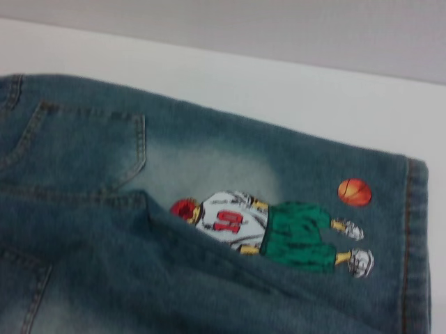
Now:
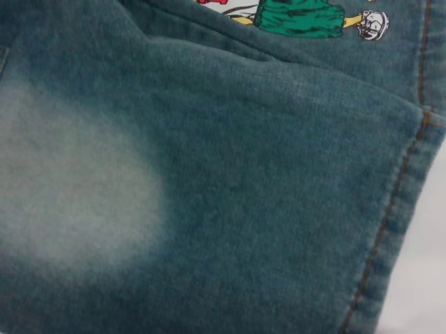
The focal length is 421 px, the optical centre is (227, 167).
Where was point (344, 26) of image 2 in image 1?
[336, 262]
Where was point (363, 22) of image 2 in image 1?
[352, 260]
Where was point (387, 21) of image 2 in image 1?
[372, 259]
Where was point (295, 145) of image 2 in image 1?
out of view
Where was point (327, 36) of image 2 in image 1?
[321, 271]
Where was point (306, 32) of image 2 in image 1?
[304, 265]
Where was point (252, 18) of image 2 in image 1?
[258, 248]
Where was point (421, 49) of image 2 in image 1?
[403, 289]
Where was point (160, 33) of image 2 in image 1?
[181, 257]
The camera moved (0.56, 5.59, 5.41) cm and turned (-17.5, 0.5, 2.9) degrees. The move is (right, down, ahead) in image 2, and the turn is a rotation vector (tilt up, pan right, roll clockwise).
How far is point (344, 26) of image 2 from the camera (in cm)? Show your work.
Match in image 1: (336, 262)
Lens distortion: small
Without the rotation = (336, 262) rotated by (17.5, -0.5, -2.9) degrees = (331, 126)
Disparity in y = 126 - 26 = 100 px
Pixels from centre = 126 - 167 = -41 px
Depth = (focal length * move down - pixels from centre * move ahead) / disparity = (421 * 5.59 - (-41) * 5.41) / 100 = (2353.39 - (-221.81)) / 100 = 2575.2 / 100 = 25.8 cm
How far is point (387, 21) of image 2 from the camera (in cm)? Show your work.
Match in image 1: (372, 259)
Lens distortion: small
Without the rotation = (372, 259) rotated by (17.5, -0.5, -2.9) degrees = (367, 122)
Disparity in y = 122 - 21 = 101 px
Pixels from centre = 122 - 167 = -45 px
Depth = (focal length * move down - pixels from centre * move ahead) / disparity = (421 * 5.59 - (-45) * 5.41) / 101 = (2353.39 - (-243.45)) / 101 = 2596.84 / 101 = 25.7 cm
